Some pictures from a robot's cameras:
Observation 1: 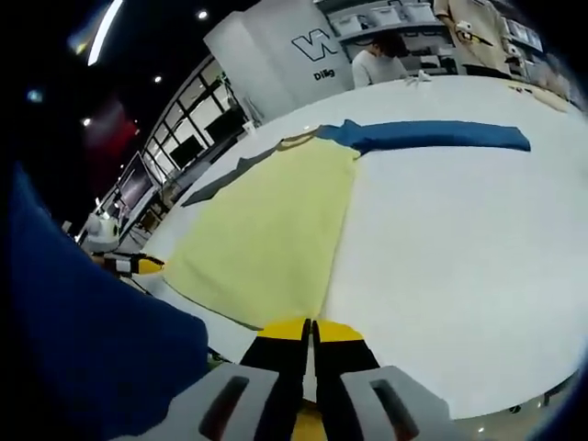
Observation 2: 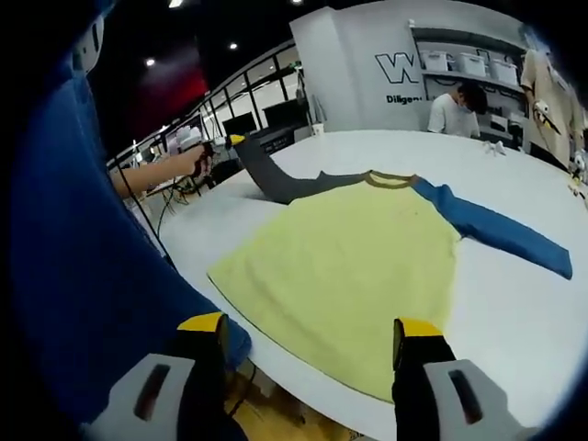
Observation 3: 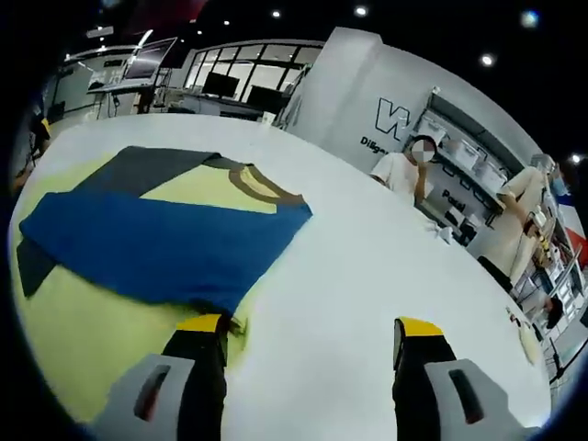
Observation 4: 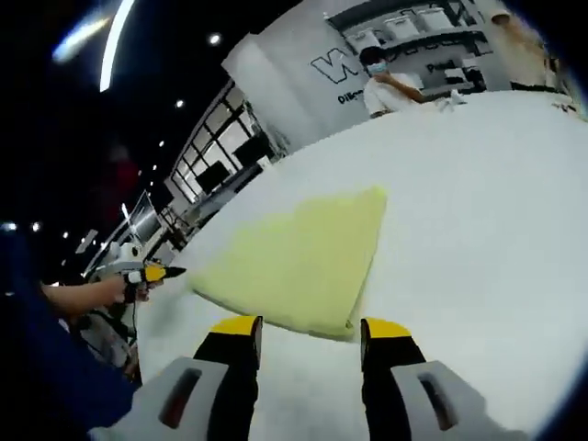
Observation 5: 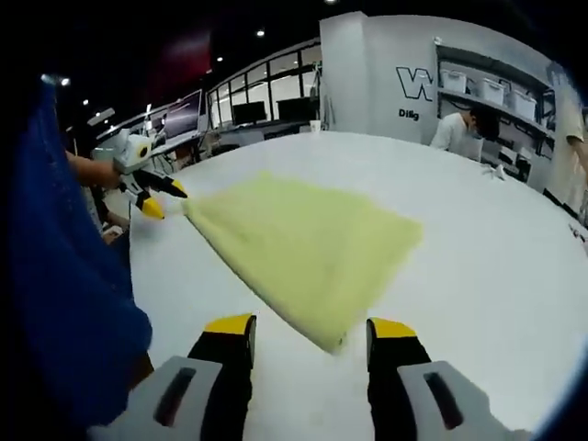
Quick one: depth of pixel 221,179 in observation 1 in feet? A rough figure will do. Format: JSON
{"estimate_ft": 2}
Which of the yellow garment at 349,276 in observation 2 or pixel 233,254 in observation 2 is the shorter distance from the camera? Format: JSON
{"estimate": "yellow garment at 349,276 in observation 2"}
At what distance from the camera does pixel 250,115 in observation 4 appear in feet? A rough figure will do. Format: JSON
{"estimate_ft": 8}
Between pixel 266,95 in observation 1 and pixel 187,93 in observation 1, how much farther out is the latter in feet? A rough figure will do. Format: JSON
{"estimate_ft": 2}
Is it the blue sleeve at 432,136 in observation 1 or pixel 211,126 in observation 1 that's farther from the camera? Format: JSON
{"estimate": "pixel 211,126 in observation 1"}
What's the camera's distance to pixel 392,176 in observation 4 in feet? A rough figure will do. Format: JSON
{"estimate_ft": 1}
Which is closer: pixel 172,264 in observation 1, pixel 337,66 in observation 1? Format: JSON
{"estimate": "pixel 172,264 in observation 1"}
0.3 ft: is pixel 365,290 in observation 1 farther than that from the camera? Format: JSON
{"estimate": true}
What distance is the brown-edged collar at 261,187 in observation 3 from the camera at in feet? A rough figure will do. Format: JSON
{"estimate_ft": 1}
